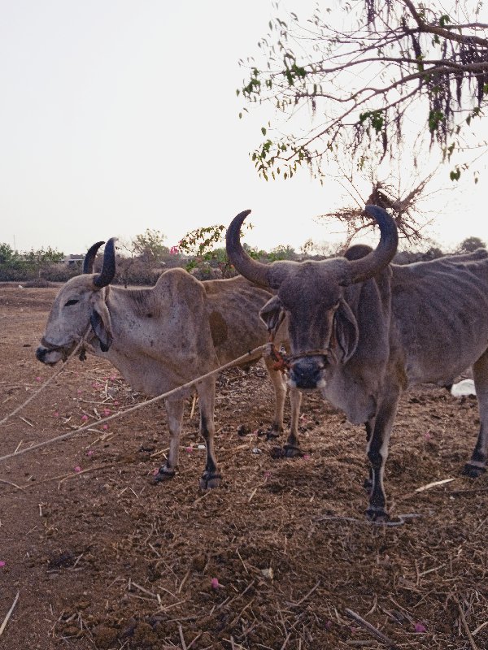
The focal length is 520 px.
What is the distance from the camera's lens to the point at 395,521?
3.64 m

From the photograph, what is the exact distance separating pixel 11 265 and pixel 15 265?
0.20 meters

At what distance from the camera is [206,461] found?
172 inches

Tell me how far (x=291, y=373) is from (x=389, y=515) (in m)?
1.48

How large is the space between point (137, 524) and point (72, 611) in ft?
3.03

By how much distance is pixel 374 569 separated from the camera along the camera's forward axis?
3.13 meters

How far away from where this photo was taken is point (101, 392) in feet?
23.1

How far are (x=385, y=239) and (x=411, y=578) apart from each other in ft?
6.68

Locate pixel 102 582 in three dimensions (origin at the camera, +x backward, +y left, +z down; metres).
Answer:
(-3.10, 0.85, 1.54)

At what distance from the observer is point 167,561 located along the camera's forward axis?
3.29m

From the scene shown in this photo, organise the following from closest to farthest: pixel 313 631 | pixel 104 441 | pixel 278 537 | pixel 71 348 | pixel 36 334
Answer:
pixel 313 631 → pixel 278 537 → pixel 71 348 → pixel 104 441 → pixel 36 334

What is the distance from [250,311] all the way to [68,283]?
5.48 feet

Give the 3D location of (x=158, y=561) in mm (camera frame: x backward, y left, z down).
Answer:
(-3293, 543, 1494)

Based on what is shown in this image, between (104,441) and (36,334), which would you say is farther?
(36,334)

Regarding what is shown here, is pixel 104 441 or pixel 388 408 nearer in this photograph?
pixel 388 408

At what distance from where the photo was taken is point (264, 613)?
9.09ft

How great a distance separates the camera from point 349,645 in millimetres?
2574

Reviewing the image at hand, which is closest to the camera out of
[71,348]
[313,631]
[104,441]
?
[313,631]

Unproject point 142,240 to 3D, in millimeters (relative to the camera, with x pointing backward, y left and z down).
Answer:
(-20938, 4071, -3384)

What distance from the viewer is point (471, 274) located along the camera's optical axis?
4430mm

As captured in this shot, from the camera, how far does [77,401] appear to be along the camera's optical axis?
6.66 meters

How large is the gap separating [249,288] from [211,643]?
10.7 ft
